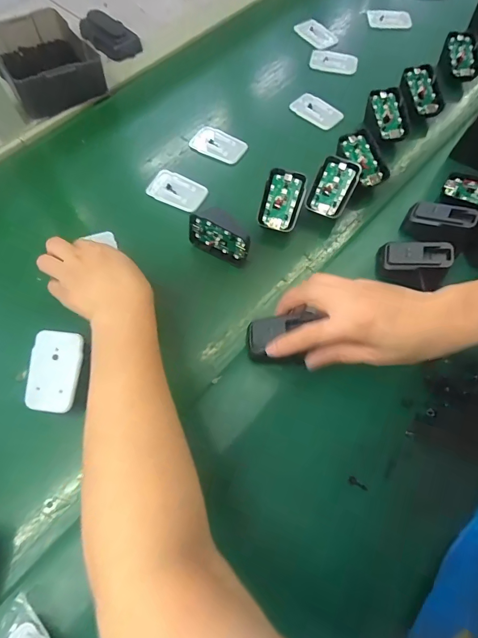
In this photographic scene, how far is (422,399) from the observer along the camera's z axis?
0.333 metres

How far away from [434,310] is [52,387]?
320 millimetres

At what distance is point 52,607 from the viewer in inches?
10.22

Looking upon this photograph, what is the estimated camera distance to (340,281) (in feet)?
0.999

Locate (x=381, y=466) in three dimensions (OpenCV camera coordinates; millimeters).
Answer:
(123, 127, 307)

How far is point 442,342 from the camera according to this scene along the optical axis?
26.6cm

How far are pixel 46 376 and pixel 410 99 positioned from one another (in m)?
0.551

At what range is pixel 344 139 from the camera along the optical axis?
42.4 cm

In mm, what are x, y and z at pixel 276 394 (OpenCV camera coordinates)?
(36, 73, 338)

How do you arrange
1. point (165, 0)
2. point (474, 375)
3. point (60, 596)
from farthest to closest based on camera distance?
1. point (165, 0)
2. point (474, 375)
3. point (60, 596)

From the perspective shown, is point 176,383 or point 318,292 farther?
point 176,383

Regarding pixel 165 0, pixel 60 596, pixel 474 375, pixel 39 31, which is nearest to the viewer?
pixel 60 596

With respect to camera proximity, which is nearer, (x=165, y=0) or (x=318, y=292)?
(x=318, y=292)

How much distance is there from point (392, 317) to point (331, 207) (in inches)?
7.21

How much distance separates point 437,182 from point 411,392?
28.2cm

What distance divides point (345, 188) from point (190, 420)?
30.4 cm

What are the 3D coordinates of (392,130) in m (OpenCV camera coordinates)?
(0.195, -0.239, 0.453)

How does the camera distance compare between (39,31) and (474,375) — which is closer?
(474,375)

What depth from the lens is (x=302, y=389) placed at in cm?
34.1

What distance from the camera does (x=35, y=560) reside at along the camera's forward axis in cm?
28.2

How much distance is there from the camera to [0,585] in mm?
281

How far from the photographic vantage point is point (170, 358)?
346mm

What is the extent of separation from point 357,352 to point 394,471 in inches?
4.28
